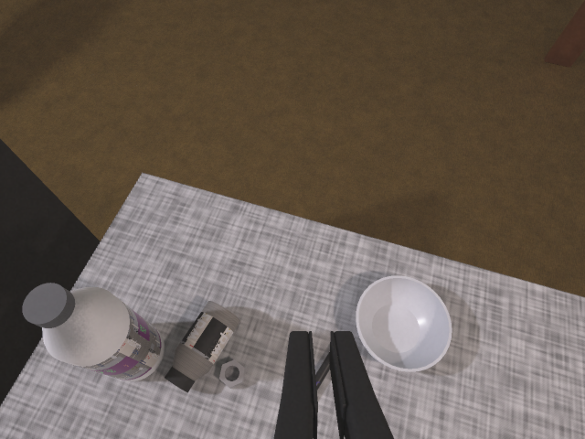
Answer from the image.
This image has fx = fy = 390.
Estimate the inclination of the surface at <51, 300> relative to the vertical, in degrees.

90

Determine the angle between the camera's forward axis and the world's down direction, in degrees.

28

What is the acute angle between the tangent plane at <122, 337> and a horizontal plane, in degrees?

90

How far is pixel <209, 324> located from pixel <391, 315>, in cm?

21.7

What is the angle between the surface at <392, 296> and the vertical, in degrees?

48

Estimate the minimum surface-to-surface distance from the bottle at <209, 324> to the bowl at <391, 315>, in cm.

13.2

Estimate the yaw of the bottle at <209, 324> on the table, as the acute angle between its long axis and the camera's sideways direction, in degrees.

61

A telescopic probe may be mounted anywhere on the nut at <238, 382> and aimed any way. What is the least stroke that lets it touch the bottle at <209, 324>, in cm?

0.8

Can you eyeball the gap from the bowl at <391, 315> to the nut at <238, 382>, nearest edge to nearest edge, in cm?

13.2

